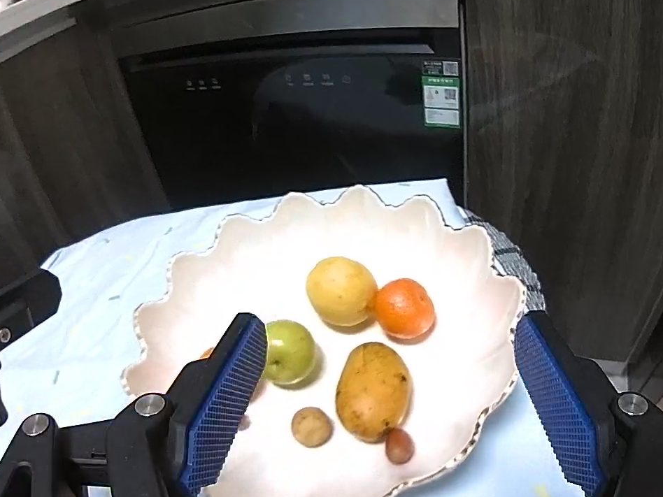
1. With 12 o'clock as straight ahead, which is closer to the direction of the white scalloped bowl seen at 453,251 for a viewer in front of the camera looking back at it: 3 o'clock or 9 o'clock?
9 o'clock
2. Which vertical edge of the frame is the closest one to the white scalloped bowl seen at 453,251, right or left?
right
